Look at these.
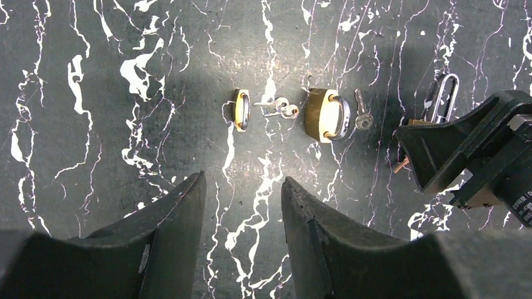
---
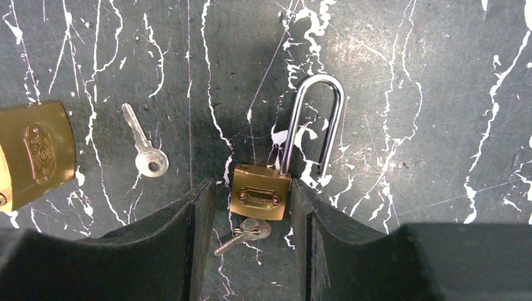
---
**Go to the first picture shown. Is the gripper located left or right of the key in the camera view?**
Left.

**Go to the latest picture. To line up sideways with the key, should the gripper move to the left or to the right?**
Left.

